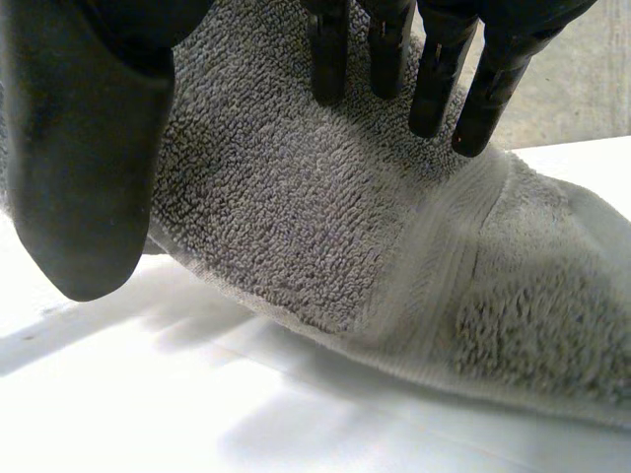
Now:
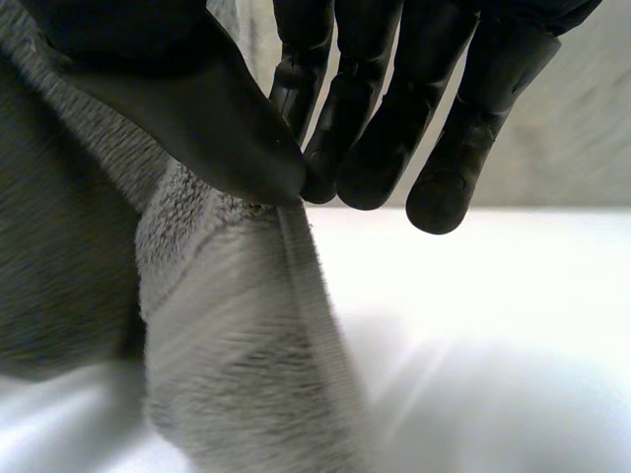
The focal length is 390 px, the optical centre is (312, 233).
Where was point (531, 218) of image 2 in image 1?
out of view
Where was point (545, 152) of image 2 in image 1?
out of view
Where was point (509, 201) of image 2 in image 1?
[626, 127]
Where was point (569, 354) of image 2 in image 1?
out of view
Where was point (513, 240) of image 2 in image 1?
out of view
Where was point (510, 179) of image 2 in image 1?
[628, 99]
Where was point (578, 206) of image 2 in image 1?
out of view
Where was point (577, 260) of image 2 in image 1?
out of view
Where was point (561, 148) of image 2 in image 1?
out of view
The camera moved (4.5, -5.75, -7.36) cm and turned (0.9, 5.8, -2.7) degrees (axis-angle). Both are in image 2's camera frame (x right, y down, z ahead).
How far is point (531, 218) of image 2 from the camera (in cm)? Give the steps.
Match in image 1: out of view, so can't triangulate
Depth by eye ~ 52.7 cm
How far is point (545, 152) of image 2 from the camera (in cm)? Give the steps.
Match in image 1: out of view, so can't triangulate
Depth by eye ~ 54.4 cm
